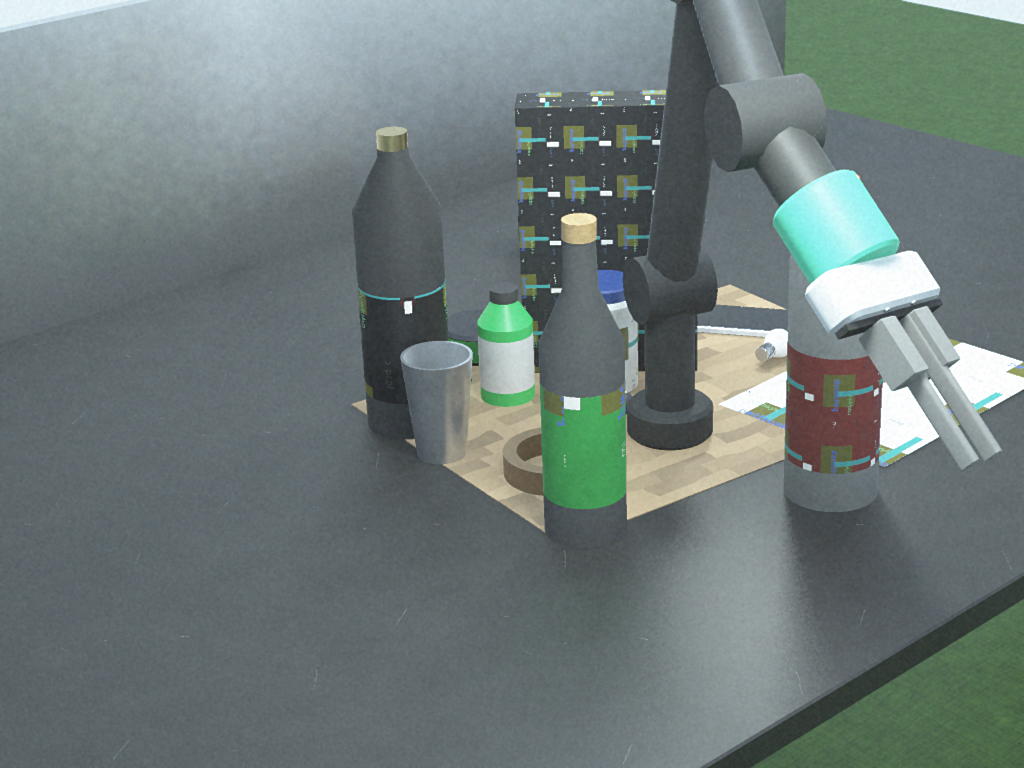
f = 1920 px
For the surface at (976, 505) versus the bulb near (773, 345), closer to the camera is the surface at (976, 505).
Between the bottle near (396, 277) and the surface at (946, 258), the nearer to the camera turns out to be the bottle near (396, 277).
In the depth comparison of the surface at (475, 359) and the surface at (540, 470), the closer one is the surface at (540, 470).
